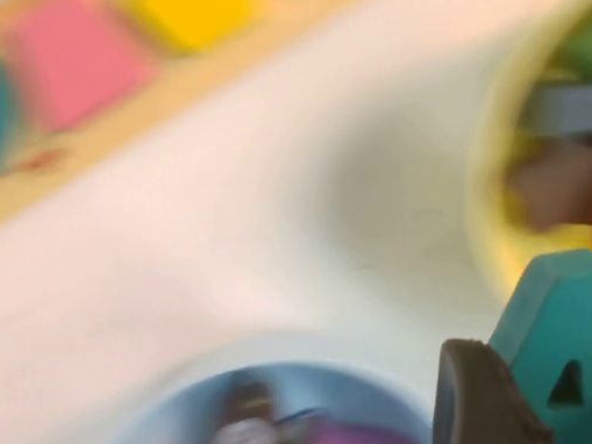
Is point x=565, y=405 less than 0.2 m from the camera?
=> Yep
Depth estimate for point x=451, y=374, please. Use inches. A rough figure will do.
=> Approximately 4 in
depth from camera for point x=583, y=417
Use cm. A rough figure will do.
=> Approximately 11 cm
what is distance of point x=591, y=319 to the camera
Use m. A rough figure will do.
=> Approximately 0.11 m
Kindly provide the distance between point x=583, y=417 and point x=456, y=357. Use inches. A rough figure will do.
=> Approximately 1 in
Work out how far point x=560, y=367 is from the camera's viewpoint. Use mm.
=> Approximately 110 mm
